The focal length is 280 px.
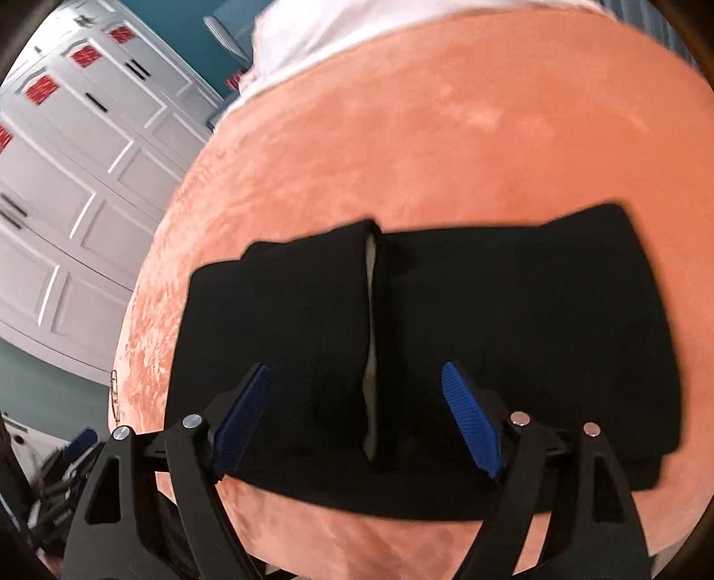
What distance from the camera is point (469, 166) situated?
227 millimetres

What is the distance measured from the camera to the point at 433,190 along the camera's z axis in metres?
0.235

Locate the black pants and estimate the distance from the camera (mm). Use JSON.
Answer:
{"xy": [491, 321], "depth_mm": 153}

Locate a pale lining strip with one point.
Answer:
(371,312)

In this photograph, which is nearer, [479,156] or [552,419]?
[552,419]

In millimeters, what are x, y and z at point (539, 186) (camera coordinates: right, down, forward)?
(157, -89, 184)

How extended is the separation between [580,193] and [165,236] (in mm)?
784

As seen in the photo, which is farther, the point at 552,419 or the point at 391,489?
the point at 391,489

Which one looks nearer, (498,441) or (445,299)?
(498,441)

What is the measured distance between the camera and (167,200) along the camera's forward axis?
1.217 metres

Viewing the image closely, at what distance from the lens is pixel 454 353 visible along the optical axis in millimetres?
155

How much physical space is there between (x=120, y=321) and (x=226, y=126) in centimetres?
94.7

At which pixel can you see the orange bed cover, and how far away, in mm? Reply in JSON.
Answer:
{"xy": [446, 134], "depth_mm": 259}

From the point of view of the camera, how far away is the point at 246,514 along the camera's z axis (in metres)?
0.178

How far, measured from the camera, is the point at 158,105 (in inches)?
43.32

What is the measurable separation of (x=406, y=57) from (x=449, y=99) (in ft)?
0.904

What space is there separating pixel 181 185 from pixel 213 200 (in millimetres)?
384

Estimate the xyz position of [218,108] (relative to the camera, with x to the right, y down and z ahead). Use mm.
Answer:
(-986, -1323, 1491)

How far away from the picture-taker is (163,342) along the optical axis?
0.359 metres

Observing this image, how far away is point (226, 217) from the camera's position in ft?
1.370
